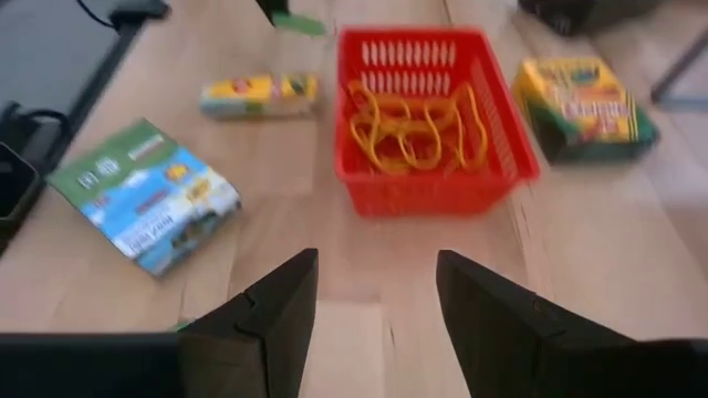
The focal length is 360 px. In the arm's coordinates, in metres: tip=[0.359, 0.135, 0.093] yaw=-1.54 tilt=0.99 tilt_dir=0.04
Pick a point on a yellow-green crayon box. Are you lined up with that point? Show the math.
Yellow-green crayon box: pixel (589, 122)
Spot straight below the gripper: (371, 351)
Offset right in the picture ≈ 0.167 m
Offset up in the picture ≈ 0.155 m
Picture right, in the arm's axes = (cos(yaw), sin(yaw)) = (cos(-1.54), sin(-1.54)) = (0.031, -1.000)
Picture up, in the arm's axes = (-sin(yaw), cos(yaw)) = (1.000, 0.031)
Move = offset right × picture right + offset up × picture up = 0.167 × (0.031, -1.000) + 0.155 × (1.000, 0.031) = (0.160, -0.162) m
Target = tip + move = (0.359, 0.135) + (0.160, -0.162) = (0.519, -0.027) m
Distance to move = √(0.160² + (-0.162)²) = 0.228 m
Lined up (within 0.02 m)? 0.228 ≥ 0.02, so no
